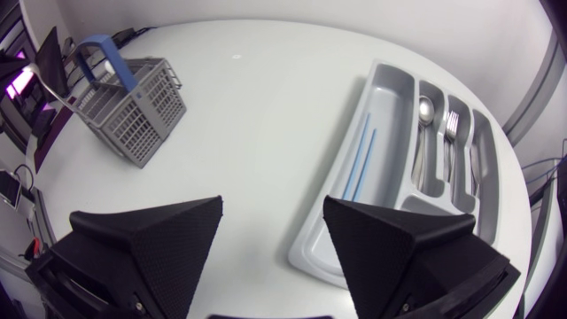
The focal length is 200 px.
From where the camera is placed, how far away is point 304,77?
1.243 ft

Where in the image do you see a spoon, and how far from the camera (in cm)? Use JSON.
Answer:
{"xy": [423, 112], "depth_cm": 28.1}

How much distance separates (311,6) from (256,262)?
0.67m

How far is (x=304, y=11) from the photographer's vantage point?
538mm

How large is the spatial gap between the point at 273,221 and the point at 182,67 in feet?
1.46

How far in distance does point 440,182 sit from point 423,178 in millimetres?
43

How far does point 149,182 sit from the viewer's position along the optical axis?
0.27m

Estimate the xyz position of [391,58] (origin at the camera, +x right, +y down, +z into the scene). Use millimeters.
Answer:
(297, -235, 418)

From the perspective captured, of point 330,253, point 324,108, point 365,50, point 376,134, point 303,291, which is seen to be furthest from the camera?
point 365,50

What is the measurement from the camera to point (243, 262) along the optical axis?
20.3 centimetres

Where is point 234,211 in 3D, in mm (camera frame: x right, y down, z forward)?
(-51, 77, 240)

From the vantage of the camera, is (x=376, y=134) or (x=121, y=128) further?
(x=376, y=134)

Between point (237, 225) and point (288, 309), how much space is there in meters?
0.12

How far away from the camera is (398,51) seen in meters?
0.44

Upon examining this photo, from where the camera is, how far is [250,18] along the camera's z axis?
63.2cm

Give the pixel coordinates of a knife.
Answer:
(476, 166)

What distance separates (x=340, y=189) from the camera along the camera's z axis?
0.790 feet

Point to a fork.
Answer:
(452, 128)

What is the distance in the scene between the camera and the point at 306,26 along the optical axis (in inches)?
21.17

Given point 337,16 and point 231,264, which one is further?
point 337,16
